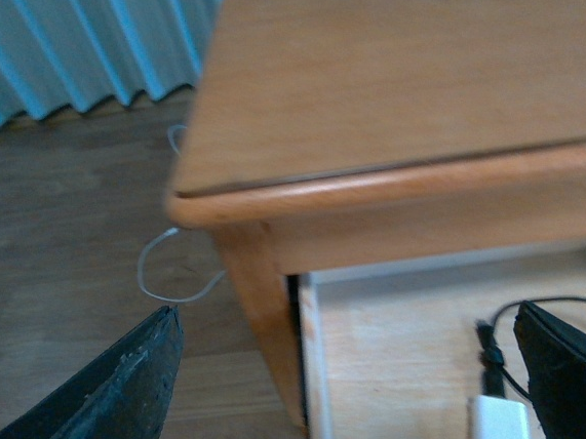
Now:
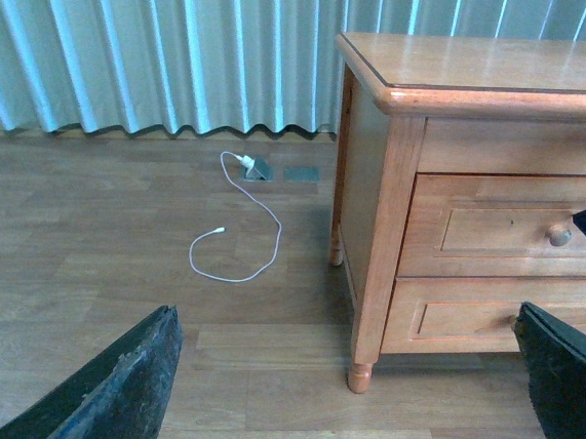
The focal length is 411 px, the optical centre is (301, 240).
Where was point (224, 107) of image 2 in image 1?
[175, 62]
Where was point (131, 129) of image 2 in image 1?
[81, 108]
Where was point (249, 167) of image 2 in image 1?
hidden
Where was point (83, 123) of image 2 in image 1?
[29, 110]
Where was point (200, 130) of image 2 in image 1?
[154, 95]
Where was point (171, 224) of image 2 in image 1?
[122, 230]
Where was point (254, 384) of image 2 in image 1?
[201, 437]
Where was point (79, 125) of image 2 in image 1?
[26, 113]
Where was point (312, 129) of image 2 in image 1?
hidden
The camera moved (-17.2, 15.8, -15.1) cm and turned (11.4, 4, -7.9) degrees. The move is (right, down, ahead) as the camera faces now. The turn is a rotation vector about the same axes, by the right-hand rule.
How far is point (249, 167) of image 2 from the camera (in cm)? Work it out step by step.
Match in image 1: hidden, so can't triangulate
Depth ≈ 144.1 cm
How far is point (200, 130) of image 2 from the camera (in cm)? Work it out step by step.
Match in image 1: (154, 95)
Lens distortion: small
Corrected for the turn = (154, 95) rotated by (-11.4, -4, 7.9) degrees = (145, 159)
Parallax in x = 145 - 200 = -55 px
Pixels from centre = 145 - 301 = -156 px
Depth = (focal length × move right - pixels from centre × move ahead) / parallax = (411 × (-17.2) - (-156) × (-15.1)) / (-55) = (-7069.2 - 2355.6) / (-55) = -9424.8 / (-55) = 171.4 cm
